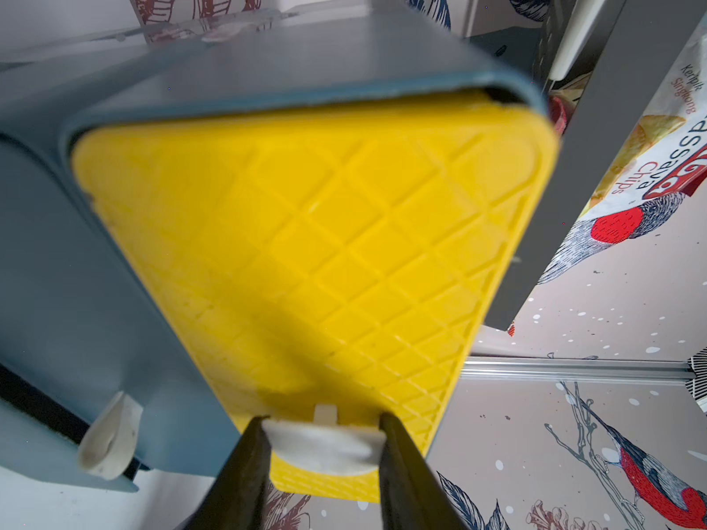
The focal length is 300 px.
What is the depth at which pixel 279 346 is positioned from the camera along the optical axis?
69 millimetres

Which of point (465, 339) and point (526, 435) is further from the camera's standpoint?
point (526, 435)

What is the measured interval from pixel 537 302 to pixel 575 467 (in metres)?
0.329

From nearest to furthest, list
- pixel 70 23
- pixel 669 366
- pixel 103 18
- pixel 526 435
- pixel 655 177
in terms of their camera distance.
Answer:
pixel 70 23
pixel 103 18
pixel 655 177
pixel 526 435
pixel 669 366

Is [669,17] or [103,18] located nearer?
[669,17]

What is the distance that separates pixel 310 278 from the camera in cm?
5.5

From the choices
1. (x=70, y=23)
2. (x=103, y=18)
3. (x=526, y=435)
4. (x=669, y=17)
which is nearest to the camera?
(x=669, y=17)

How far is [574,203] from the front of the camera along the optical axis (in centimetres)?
25.1

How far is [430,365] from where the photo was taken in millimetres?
73

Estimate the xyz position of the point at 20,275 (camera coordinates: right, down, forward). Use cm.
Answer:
(-7.7, 0.2, 6.2)

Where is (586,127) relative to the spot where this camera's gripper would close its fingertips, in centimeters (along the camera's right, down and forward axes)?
(16.3, -13.5, 11.6)

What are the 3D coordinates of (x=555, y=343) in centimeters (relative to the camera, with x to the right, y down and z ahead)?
(46.2, 16.8, 73.9)

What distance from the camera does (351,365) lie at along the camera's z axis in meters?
0.073

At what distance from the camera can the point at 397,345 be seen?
0.223 ft

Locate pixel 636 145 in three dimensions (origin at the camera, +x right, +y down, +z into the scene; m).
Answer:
(0.222, -0.089, 0.255)

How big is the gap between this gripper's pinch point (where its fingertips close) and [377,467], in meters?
0.018

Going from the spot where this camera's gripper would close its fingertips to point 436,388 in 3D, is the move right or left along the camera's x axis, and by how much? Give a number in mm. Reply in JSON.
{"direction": "right", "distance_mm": 30}

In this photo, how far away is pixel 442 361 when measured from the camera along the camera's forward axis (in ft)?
0.235

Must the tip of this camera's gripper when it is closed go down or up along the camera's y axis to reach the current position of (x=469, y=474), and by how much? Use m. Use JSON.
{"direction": "down", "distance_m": 0.362}

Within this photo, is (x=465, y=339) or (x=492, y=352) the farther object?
(x=492, y=352)

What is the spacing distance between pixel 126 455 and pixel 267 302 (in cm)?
10.1

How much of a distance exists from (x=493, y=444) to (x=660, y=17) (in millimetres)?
733

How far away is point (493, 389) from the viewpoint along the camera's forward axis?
764 mm

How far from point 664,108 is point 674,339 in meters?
0.690

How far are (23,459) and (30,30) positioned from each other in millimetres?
233

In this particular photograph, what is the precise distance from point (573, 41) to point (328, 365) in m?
0.229

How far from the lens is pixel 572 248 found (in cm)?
54.5
